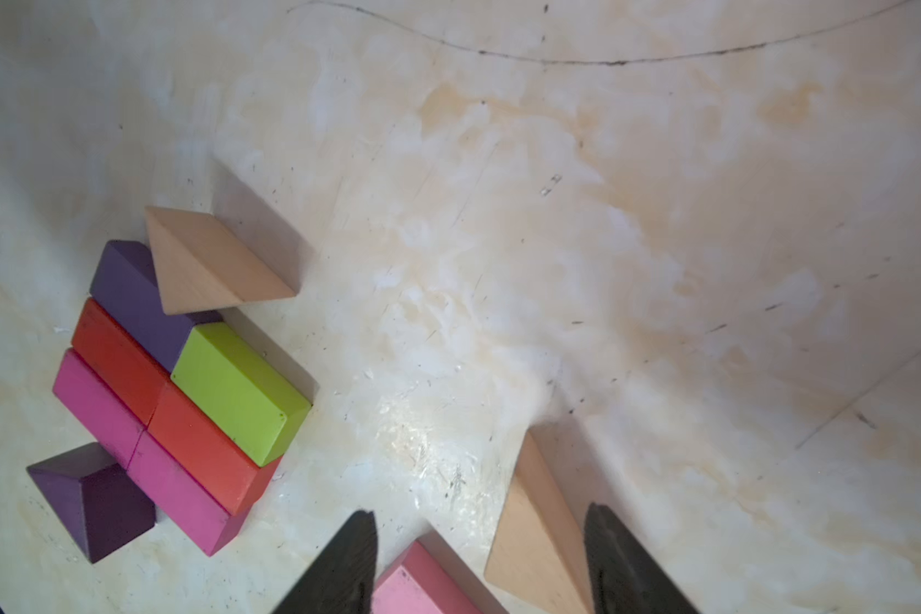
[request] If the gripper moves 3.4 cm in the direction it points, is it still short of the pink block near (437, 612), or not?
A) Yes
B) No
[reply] B
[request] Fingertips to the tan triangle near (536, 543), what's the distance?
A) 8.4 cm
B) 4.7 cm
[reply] B
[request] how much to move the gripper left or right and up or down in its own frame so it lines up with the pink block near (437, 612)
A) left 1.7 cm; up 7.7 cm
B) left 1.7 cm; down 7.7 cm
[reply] B
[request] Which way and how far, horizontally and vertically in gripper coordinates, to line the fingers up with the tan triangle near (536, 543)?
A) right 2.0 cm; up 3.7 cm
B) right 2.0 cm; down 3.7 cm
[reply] B
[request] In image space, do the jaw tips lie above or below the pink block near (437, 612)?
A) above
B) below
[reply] A
